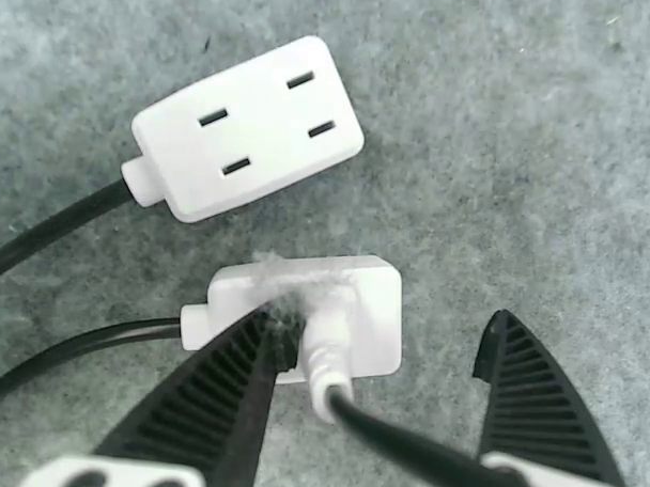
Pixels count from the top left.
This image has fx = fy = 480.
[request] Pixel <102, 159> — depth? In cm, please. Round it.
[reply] 12 centimetres
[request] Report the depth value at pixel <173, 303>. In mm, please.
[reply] 134 millimetres
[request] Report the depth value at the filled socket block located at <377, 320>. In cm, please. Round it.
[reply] 13 centimetres
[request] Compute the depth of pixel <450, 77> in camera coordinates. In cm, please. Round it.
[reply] 13 centimetres
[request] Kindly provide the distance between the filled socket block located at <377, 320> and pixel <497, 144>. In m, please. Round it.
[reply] 0.06 metres
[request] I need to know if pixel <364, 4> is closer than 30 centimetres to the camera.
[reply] yes
